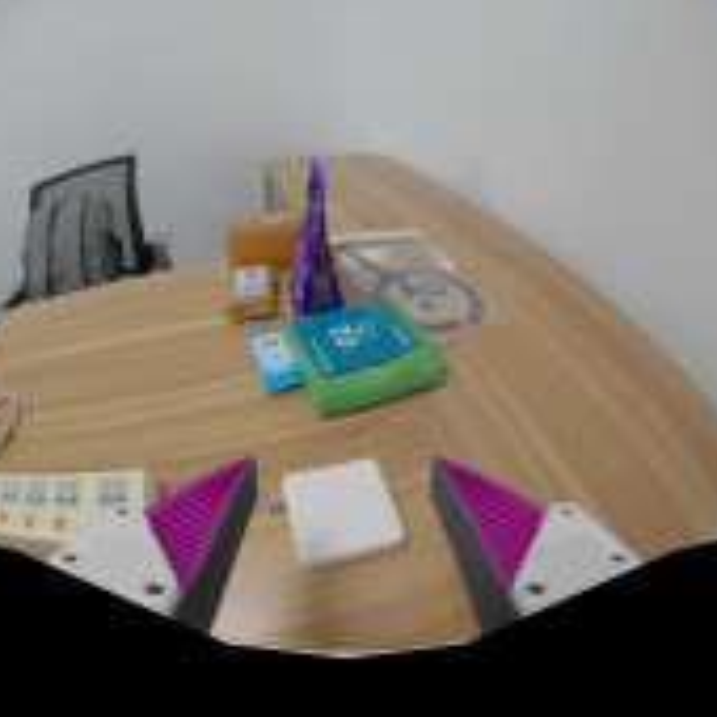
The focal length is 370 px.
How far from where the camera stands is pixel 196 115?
1170mm

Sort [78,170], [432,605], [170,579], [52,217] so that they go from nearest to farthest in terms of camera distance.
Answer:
[170,579], [432,605], [52,217], [78,170]

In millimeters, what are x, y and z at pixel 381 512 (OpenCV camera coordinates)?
(18, 117, 263)

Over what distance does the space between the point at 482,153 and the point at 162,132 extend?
1262 millimetres

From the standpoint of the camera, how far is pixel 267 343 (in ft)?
1.33

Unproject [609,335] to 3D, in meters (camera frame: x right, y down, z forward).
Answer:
(0.396, -0.026, 0.482)

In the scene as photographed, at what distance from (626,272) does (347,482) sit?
24.46 inches

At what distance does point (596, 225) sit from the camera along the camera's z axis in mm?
570

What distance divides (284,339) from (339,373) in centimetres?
8.3

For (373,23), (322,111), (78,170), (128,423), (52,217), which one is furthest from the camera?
(322,111)

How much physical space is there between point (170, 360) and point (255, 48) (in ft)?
4.72

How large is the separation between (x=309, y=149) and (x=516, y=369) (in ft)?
4.83

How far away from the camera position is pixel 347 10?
3.446ft

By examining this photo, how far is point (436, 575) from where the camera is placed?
9.67 inches

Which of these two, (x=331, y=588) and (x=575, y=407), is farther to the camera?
(x=575, y=407)

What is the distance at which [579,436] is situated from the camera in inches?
13.59

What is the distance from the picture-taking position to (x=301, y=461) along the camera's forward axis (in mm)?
322

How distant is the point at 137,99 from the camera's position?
39.44 inches

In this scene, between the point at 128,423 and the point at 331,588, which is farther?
the point at 128,423

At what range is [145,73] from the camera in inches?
37.04

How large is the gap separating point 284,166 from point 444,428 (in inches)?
41.28

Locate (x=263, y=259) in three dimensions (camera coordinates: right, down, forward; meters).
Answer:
(-0.142, -0.147, 0.528)
